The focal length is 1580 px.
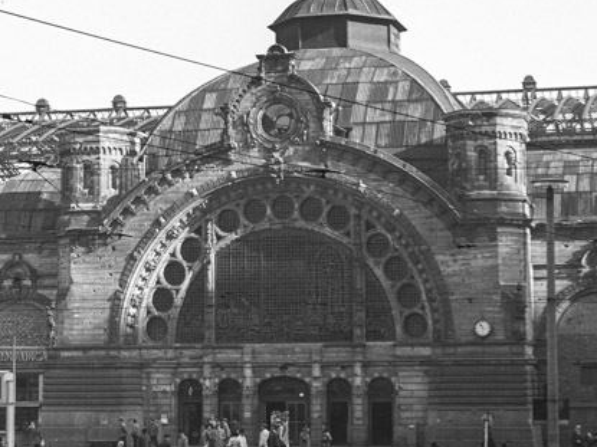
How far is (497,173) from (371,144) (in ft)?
31.9

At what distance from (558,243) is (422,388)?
30.7 feet

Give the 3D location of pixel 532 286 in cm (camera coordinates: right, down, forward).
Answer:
(1084, 293, 7267)

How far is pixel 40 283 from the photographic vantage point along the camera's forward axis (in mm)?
76671

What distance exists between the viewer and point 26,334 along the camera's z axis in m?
77.1

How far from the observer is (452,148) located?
7124cm

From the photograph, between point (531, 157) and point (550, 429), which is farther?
point (531, 157)

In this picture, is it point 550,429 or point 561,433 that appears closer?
point 550,429

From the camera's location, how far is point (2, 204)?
263ft

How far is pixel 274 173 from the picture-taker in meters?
72.1

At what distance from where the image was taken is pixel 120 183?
76.5 meters

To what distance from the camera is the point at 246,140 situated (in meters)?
73.1

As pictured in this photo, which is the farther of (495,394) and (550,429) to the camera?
(495,394)

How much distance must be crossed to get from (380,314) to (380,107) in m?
12.1

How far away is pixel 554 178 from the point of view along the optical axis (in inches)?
2935

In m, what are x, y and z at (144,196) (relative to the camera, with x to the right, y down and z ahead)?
(-7.18, -1.28, 73.93)

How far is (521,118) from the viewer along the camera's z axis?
71.0m

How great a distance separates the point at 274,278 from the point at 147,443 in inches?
638

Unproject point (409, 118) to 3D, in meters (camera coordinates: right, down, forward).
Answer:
(5.48, -5.20, 77.97)

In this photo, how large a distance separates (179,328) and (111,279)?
389 cm

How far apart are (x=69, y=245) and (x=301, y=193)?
11336mm
